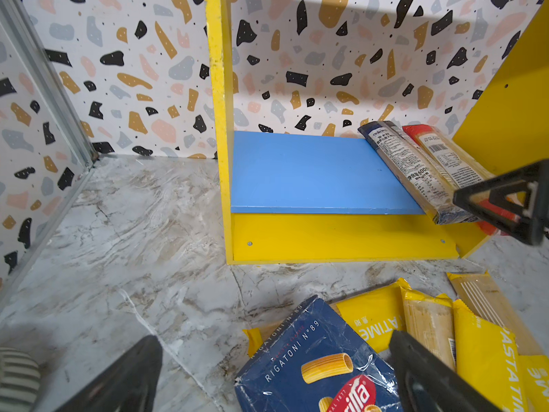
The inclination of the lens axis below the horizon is 44°.
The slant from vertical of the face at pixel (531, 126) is 2°.
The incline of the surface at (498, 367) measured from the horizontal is 5°.
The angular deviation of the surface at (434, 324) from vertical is 84°.
